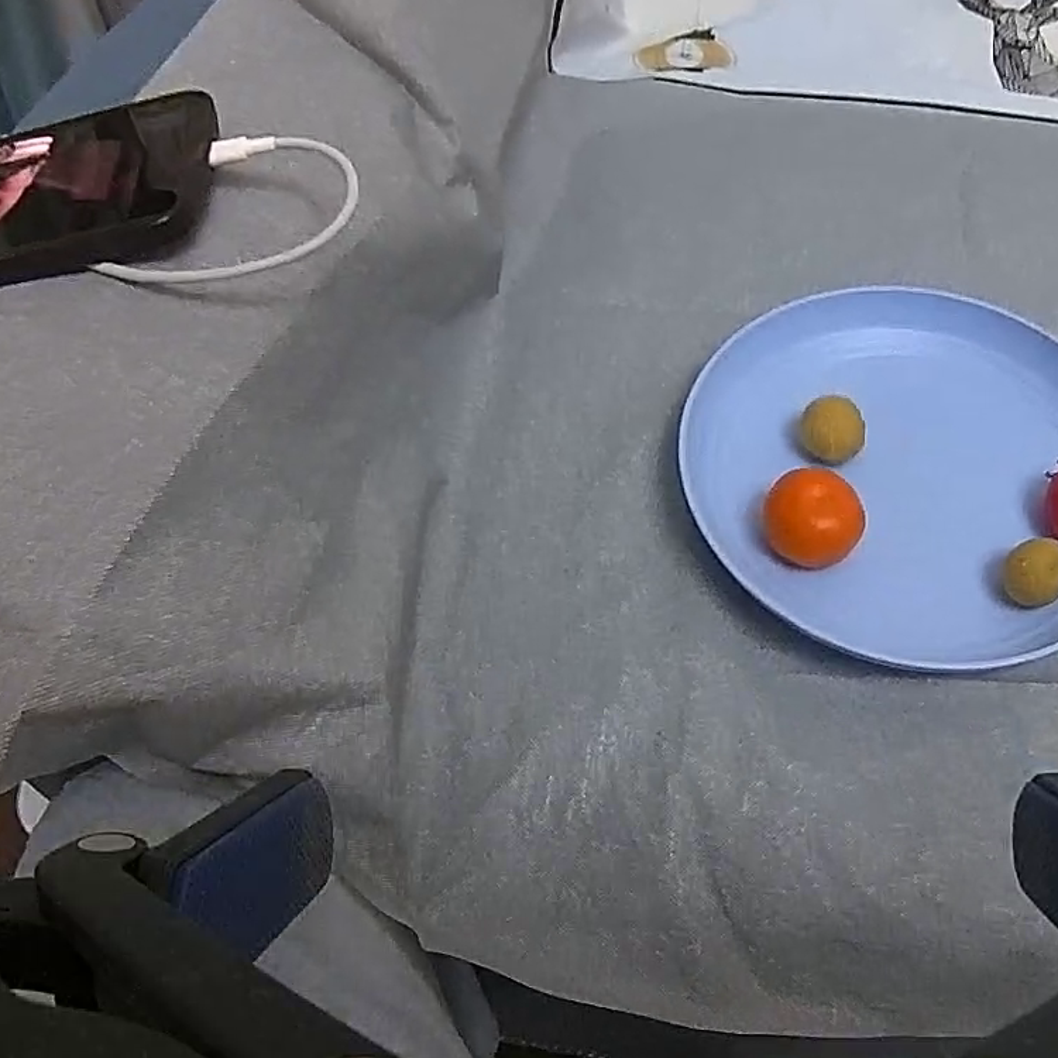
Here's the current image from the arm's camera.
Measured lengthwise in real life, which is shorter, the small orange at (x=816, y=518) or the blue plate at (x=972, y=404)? the small orange
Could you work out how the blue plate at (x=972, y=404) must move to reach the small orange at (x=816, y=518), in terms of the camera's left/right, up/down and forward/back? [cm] left by 7.7 centimeters, down by 5.1 centimeters, back by 5.8 centimeters
